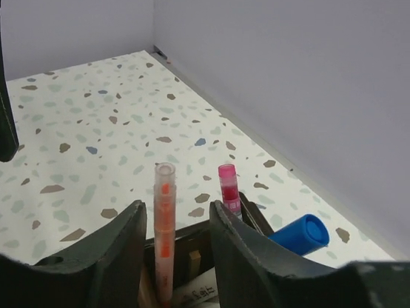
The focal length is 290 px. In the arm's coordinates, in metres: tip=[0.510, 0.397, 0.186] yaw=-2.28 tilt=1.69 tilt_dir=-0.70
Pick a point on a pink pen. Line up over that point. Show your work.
Pink pen: pixel (230, 186)
Going straight down, the gripper lands at: (173, 237)
Error right in the picture ≈ 0.030 m
Error up in the picture ≈ 0.015 m
Picture right, in the arm's axes = (cos(yaw), sin(yaw)) = (cos(-2.28), sin(-2.28)) = (-0.651, -0.759)
Picture up, in the arm's axes = (-sin(yaw), cos(yaw)) = (0.759, -0.651)
Move = error right × picture right + error up × picture up = 0.030 × (-0.651, -0.759) + 0.015 × (0.759, -0.651) = (-0.008, -0.033) m
Goal = tip + move = (0.510, 0.397) + (-0.008, -0.033) = (0.502, 0.364) m
Distance to move = √((-0.008)² + (-0.033)²) = 0.034 m
Lined up before moving (within 0.02 m)? 0.034 ≥ 0.02, so no
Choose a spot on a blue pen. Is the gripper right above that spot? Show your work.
Blue pen: pixel (299, 233)
Going straight down, the gripper lands at: (173, 237)
Error right in the picture ≈ 0.053 m
Error up in the picture ≈ -0.023 m
Picture right, in the arm's axes = (cos(yaw), sin(yaw)) = (cos(-2.28), sin(-2.28)) = (-0.651, -0.759)
Picture up, in the arm's axes = (-sin(yaw), cos(yaw)) = (0.759, -0.651)
Move = error right × picture right + error up × picture up = 0.053 × (-0.651, -0.759) + (-0.023) × (0.759, -0.651) = (-0.052, -0.025) m
Goal = tip + move = (0.510, 0.397) + (-0.052, -0.025) = (0.458, 0.372) m
Distance to move = √((-0.052)² + (-0.025)²) = 0.058 m
Lined up (within 0.02 m)? 0.058 ≥ 0.02, so no
